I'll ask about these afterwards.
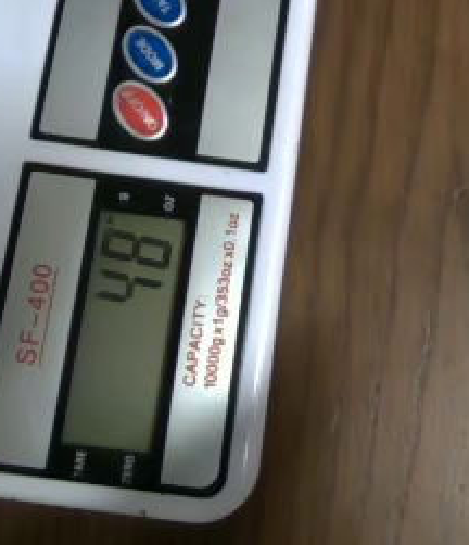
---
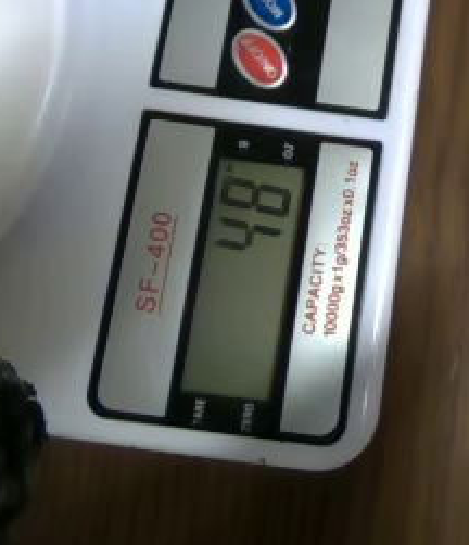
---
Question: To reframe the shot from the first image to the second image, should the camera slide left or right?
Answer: left

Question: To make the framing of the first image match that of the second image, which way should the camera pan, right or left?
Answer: left

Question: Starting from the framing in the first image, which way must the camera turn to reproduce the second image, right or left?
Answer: left

